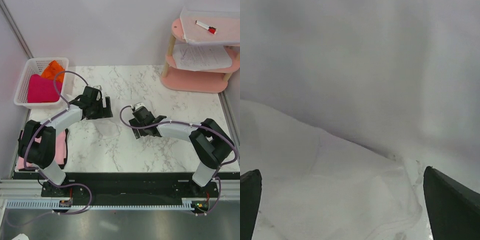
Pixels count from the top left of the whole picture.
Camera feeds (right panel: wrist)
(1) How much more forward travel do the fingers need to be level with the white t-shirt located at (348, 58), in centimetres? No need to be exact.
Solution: 9 centimetres
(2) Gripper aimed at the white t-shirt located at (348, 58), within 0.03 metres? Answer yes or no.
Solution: Yes
